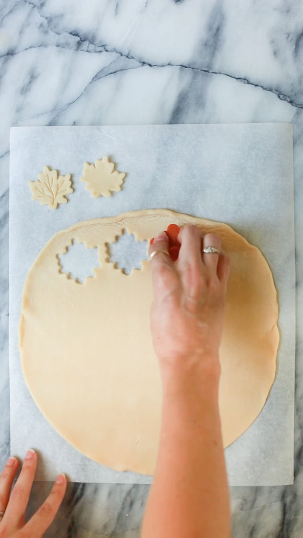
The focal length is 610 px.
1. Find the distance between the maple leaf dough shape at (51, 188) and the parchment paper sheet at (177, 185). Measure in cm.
Roughly 14.4 centimetres in a straight line.
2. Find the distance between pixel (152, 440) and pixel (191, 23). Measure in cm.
Roughly 47.5 centimetres in a straight line.
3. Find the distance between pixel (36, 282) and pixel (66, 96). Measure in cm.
Roughly 21.8 centimetres in a straight line.
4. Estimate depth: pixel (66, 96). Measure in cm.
Approximately 70.4 centimetres.
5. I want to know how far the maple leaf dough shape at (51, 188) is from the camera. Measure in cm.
Close to 69.6 centimetres.
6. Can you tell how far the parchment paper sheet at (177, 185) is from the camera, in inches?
That's 27.0 inches.
